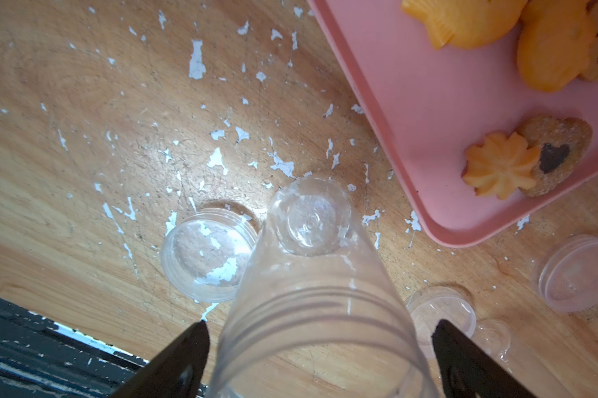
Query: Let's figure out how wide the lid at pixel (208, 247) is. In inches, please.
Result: Side to side, the width of the lid at pixel (208, 247) is about 2.4 inches.
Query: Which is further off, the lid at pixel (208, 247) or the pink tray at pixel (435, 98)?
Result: Of the lid at pixel (208, 247) and the pink tray at pixel (435, 98), the one sitting further away is the lid.
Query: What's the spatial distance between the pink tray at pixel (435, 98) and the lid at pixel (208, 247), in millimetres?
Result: Taking depth into account, the pink tray at pixel (435, 98) and the lid at pixel (208, 247) are 187 millimetres apart.
